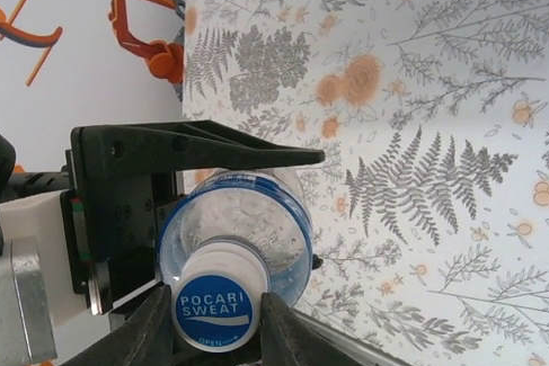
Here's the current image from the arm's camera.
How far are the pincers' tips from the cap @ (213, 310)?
approx. 1.2cm
